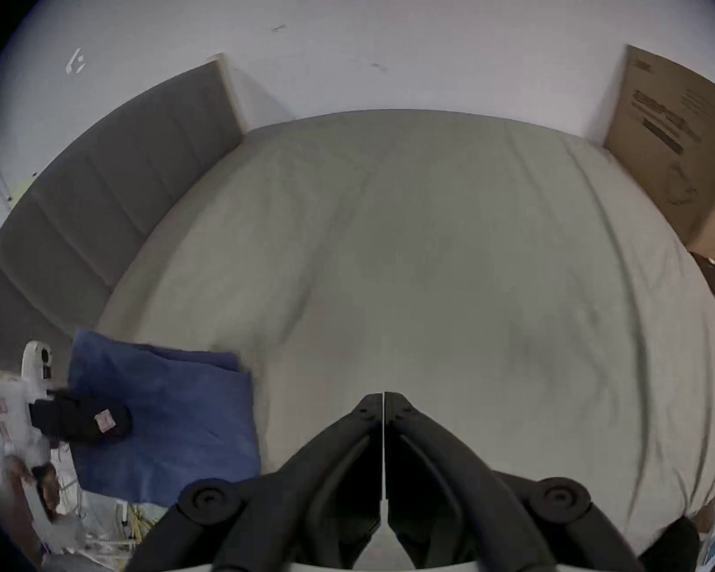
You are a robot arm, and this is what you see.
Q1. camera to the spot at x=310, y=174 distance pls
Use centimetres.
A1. around 51.3 centimetres

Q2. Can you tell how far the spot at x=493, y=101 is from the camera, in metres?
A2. around 0.649 metres

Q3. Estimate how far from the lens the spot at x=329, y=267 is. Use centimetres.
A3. around 34.3 centimetres

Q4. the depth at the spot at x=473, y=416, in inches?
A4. around 8.1 inches

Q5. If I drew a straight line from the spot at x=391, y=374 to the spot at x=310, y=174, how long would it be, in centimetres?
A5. around 45.1 centimetres

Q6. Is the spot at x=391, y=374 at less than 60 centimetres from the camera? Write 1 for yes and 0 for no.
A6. 1

